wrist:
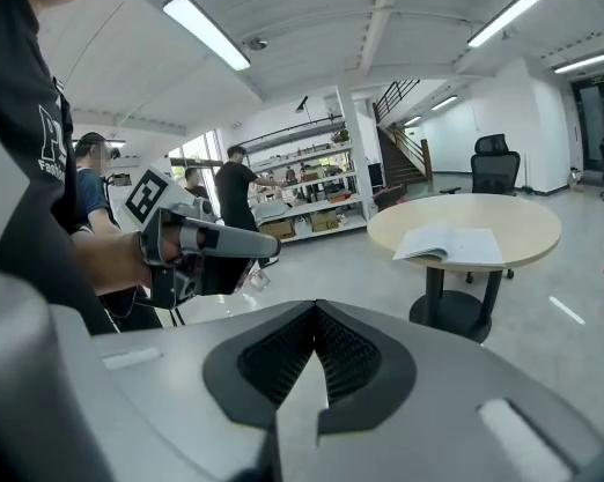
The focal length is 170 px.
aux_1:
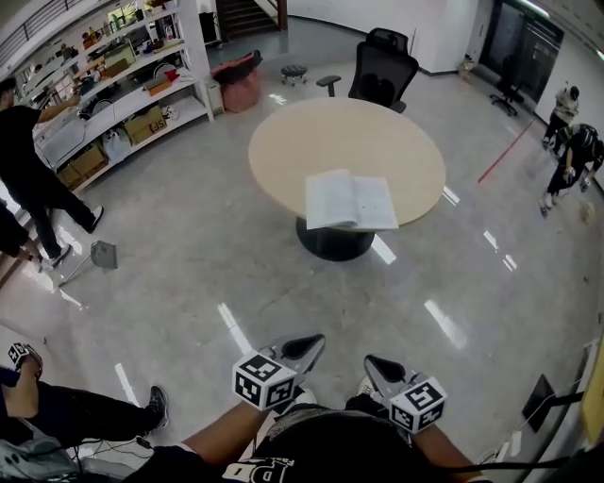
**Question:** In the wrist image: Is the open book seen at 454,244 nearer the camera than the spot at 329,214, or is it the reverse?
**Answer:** The open book seen at 454,244

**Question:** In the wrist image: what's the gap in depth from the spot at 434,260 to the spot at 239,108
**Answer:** 2.27 metres

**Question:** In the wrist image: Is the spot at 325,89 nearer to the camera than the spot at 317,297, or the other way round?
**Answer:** The spot at 317,297

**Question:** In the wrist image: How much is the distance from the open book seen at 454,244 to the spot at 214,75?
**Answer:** 3.15 metres

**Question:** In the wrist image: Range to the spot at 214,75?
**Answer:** 1.70 metres

